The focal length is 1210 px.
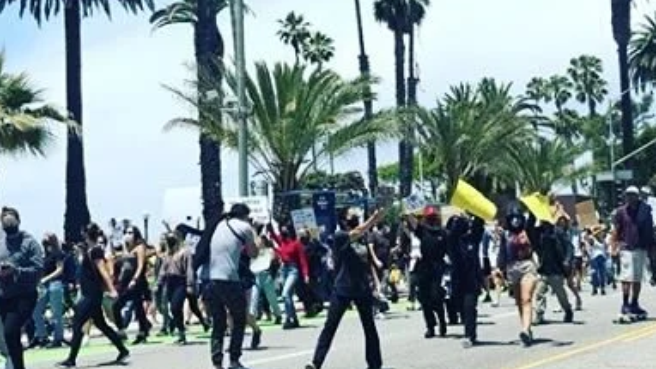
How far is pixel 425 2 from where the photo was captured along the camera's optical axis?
6268 cm

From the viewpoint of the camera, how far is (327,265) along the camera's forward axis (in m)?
24.4

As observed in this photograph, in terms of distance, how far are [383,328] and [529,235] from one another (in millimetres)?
4520

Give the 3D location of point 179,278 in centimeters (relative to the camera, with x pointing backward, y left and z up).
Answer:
(-1934, 234, -149)

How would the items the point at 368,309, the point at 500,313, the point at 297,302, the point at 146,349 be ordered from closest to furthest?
1. the point at 368,309
2. the point at 146,349
3. the point at 500,313
4. the point at 297,302

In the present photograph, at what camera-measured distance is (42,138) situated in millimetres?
31803

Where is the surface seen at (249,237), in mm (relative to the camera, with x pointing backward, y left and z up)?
(-12827, 820, -560)

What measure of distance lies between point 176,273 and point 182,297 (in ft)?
1.30

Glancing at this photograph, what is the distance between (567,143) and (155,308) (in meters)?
45.8

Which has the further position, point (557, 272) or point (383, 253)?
point (383, 253)

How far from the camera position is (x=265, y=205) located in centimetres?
2615

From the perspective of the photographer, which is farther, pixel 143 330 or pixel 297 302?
pixel 297 302

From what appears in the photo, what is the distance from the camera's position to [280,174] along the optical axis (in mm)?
34962

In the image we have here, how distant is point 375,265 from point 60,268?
615cm

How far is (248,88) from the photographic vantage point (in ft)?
115

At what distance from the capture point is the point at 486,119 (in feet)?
168

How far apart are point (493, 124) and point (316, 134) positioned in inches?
697

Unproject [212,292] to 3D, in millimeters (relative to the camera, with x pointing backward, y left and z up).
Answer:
(-12527, 1186, -1110)

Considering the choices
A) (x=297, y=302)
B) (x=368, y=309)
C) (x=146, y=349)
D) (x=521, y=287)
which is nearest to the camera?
(x=368, y=309)

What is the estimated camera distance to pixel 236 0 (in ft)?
90.1

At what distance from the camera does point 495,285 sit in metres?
27.6

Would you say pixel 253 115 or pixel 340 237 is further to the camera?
pixel 253 115

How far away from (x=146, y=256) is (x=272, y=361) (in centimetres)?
650
